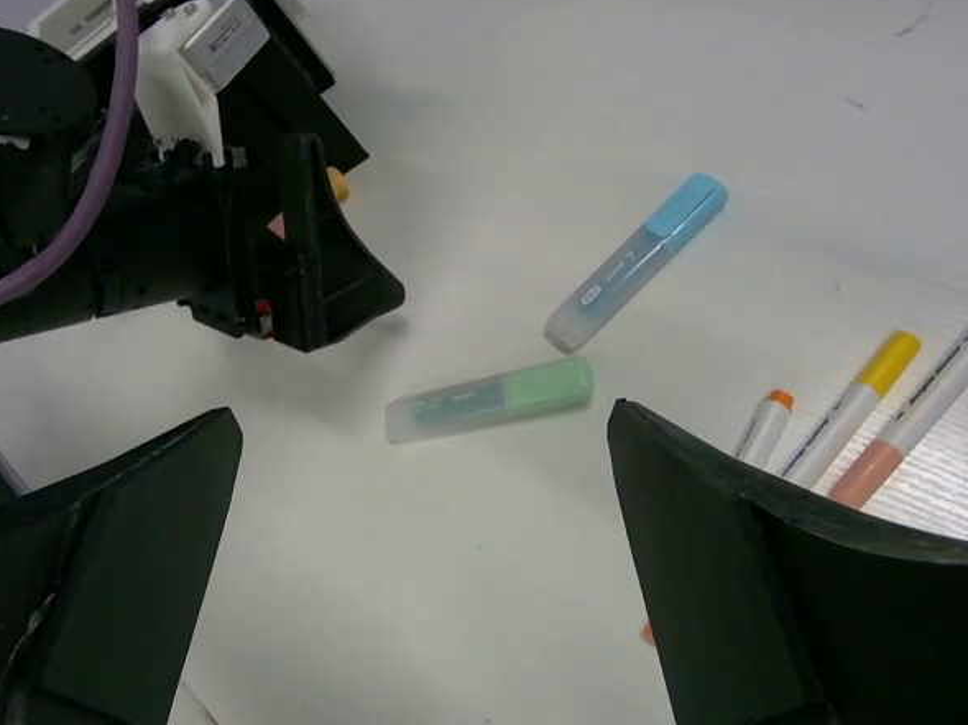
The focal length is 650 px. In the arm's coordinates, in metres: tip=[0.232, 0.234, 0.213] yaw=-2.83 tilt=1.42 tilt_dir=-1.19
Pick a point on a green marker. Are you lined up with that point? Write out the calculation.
Green marker: pixel (553, 387)
Where the gripper would land if lowered vertically: (605, 564)
Error right in the image ~ -0.011 m
Error up in the image ~ 0.083 m
Image right, in the arm's axes = (cos(yaw), sin(yaw)) = (cos(-2.83), sin(-2.83)) = (-0.952, -0.307)
Image up, in the arm's axes = (-sin(yaw), cos(yaw)) = (0.307, -0.952)
Move = error right * image right + error up * image up = -0.011 * (-0.952, -0.307) + 0.083 * (0.307, -0.952) = (0.036, -0.076) m
New position = tip + move = (0.232, 0.234) + (0.036, -0.076) = (0.268, 0.158) m
Distance to move = sqrt(0.036**2 + (-0.076)**2) = 0.084 m
Lined up (within 0.02 m)? 0.084 >= 0.02, so no
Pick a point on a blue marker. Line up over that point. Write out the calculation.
Blue marker: pixel (674, 224)
Where the gripper would land if lowered vertically: (605, 564)
Error right in the image ~ 0.063 m
Error up in the image ~ 0.158 m
Image right, in the arm's axes = (cos(yaw), sin(yaw)) = (cos(-2.83), sin(-2.83)) = (-0.952, -0.307)
Image up, in the arm's axes = (-sin(yaw), cos(yaw)) = (0.307, -0.952)
Move = error right * image right + error up * image up = 0.063 * (-0.952, -0.307) + 0.158 * (0.307, -0.952) = (-0.011, -0.170) m
New position = tip + move = (0.232, 0.234) + (-0.011, -0.170) = (0.221, 0.064) m
Distance to move = sqrt((-0.011)**2 + (-0.170)**2) = 0.170 m
Lined up before the move (within 0.02 m)? 0.170 >= 0.02, so no
